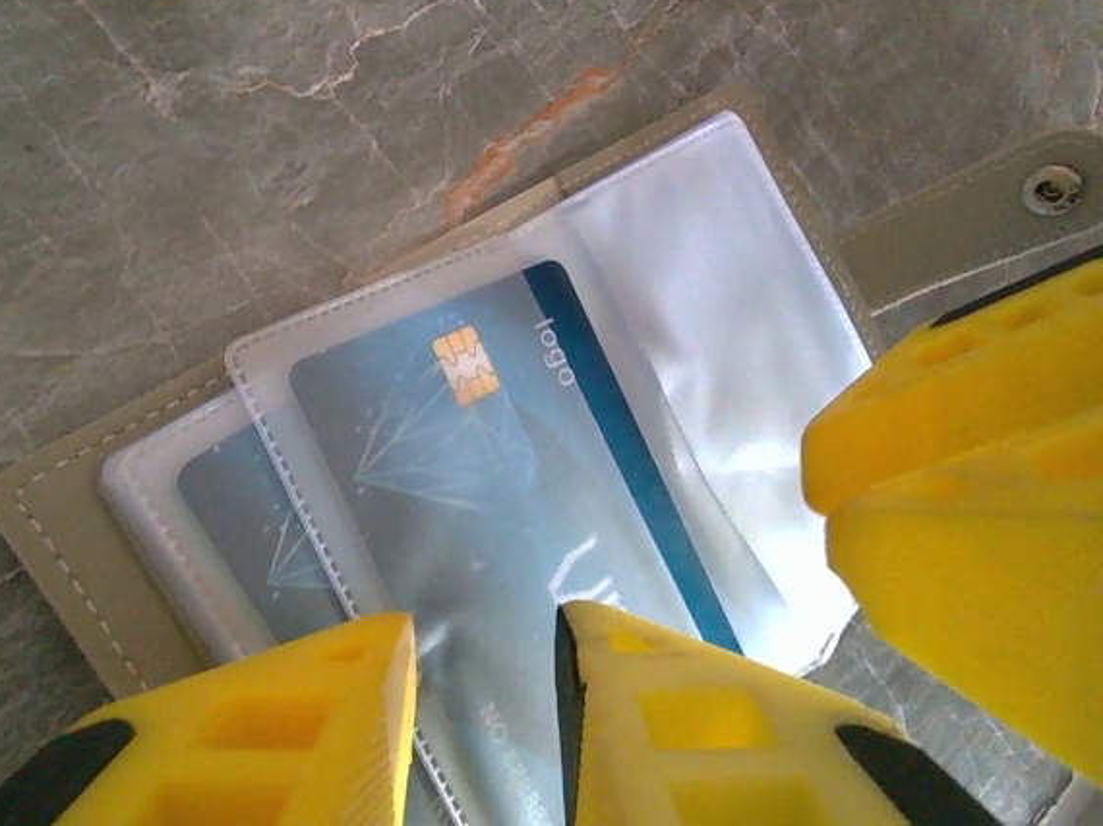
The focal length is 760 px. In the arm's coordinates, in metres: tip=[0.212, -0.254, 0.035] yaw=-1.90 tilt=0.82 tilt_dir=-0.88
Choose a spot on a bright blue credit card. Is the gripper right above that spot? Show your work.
Bright blue credit card: pixel (484, 459)
Going straight down, the gripper lands at: (424, 631)
Gap right in the picture: about 0.007 m
Gap up in the picture: about 0.025 m
Picture right, in the arm's axes = (cos(yaw), sin(yaw)) = (cos(-1.90), sin(-1.90)) = (-0.323, -0.946)
Picture up, in the arm's axes = (-sin(yaw), cos(yaw)) = (0.946, -0.323)
Move = gap right * picture right + gap up * picture up = 0.007 * (-0.323, -0.946) + 0.025 * (0.946, -0.323) = (0.021, -0.015) m
Goal = tip + move = (0.212, -0.254) + (0.021, -0.015) = (0.233, -0.269) m
Distance to move = sqrt(0.021^2 + (-0.015)^2) = 0.026 m
Lined up (within 0.02 m)? 0.026 >= 0.02, so no
